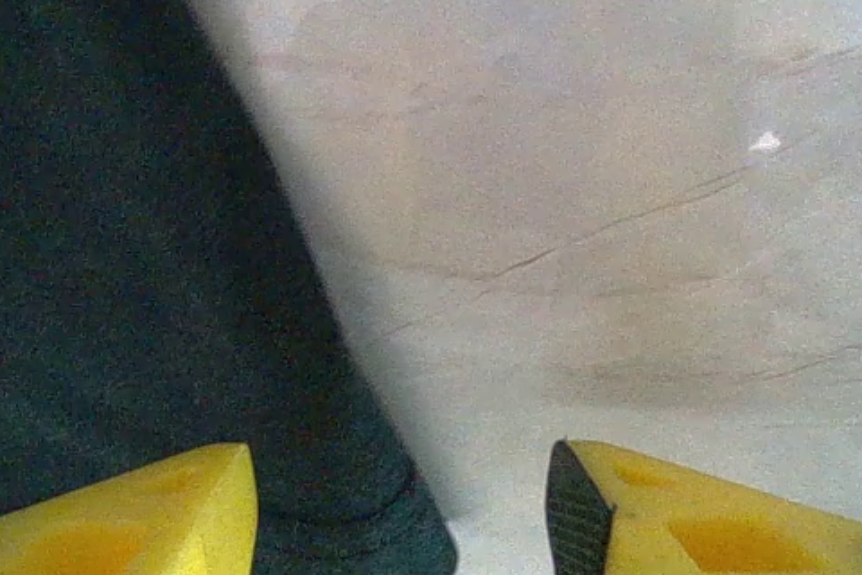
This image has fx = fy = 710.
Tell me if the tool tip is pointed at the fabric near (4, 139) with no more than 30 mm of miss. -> No
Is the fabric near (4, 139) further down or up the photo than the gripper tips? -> Up
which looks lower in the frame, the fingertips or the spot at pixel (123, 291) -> The fingertips
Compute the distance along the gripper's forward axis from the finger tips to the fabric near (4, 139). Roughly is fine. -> ~3 cm
